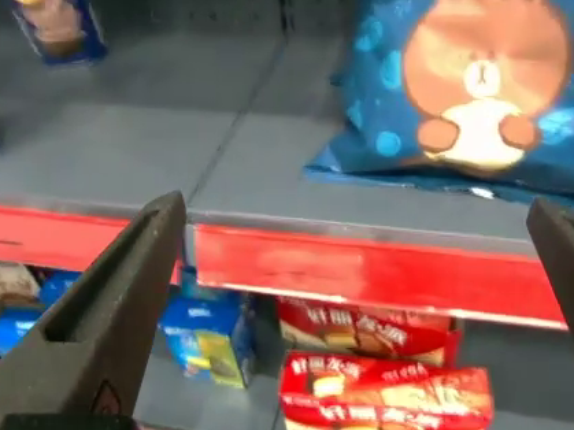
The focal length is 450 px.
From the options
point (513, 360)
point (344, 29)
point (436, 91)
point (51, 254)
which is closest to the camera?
point (436, 91)

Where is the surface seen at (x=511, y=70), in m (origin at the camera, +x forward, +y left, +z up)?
(0.224, -0.117, 0.076)

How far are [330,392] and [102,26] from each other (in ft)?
1.536

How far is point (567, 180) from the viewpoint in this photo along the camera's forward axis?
0.795 feet

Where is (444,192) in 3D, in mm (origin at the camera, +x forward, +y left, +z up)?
(280, -101, 15)

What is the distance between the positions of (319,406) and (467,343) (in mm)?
255

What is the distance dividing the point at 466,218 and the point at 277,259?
11.9 cm

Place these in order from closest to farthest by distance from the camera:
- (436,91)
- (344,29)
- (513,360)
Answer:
1. (436,91)
2. (344,29)
3. (513,360)

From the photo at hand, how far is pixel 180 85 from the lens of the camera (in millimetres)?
419

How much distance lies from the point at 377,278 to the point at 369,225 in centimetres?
3.3

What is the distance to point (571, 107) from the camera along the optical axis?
0.222 m

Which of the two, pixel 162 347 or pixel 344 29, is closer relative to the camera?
pixel 344 29

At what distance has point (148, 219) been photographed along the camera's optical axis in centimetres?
11.0

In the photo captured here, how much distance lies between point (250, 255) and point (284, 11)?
304 mm

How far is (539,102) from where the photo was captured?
0.226 meters

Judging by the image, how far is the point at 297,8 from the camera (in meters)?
0.468

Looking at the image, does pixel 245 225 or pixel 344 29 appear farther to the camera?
pixel 344 29

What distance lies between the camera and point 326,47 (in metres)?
0.450

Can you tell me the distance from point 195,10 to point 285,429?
515 mm

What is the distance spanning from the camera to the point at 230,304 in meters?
0.573

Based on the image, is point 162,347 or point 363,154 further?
point 162,347

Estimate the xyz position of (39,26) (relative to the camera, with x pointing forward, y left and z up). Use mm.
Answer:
(445, 231, 177)

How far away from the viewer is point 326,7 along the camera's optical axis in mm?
458
